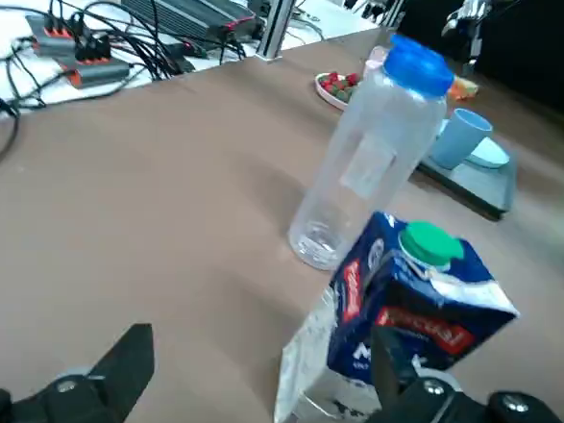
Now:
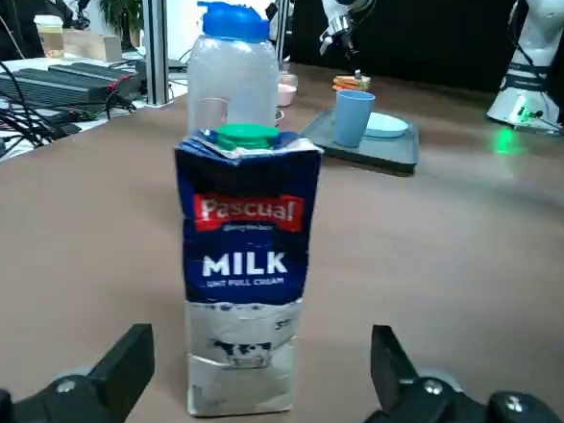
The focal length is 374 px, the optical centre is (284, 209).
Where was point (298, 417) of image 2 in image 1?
out of view
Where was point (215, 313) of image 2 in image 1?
[348, 386]
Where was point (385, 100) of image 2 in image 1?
[488, 113]
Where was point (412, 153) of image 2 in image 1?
[505, 195]
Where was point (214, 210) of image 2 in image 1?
[391, 317]
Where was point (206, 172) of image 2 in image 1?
[405, 296]
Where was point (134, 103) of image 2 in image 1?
[244, 48]
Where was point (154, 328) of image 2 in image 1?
[248, 324]
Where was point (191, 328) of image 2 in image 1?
[315, 380]
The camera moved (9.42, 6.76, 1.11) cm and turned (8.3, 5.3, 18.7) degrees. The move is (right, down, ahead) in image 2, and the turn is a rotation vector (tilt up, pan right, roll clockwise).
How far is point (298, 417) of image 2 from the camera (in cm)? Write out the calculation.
In image 1: out of view, so can't triangulate
Depth by eye: about 26.9 cm
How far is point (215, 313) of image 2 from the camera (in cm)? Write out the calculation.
In image 1: (348, 386)
Lens distortion: small
Corrected for the turn = (348, 386) rotated by (-8.3, -5.3, -18.7) degrees = (382, 425)
Parallax in x = 382 - 215 = 167 px
Pixels from centre = 382 - 284 = 98 px
Depth = (focal length * move right - pixels from centre * move ahead) / parallax = (374 * 9.42 - 98 * 1.11) / 167 = (3523.08 - 108.78) / 167 = 3414.3 / 167 = 20.4 cm
